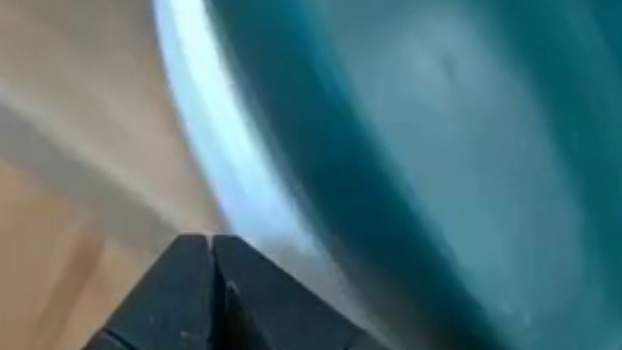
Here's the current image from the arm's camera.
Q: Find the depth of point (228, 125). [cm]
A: Close to 12cm.
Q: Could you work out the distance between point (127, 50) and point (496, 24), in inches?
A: It comes to 5in.
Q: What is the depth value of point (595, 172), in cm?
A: It's roughly 22cm from the lens.
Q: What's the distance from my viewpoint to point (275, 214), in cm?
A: Depth: 12cm.
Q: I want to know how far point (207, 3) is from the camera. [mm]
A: Somewhere near 124mm.
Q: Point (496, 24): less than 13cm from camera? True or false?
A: false
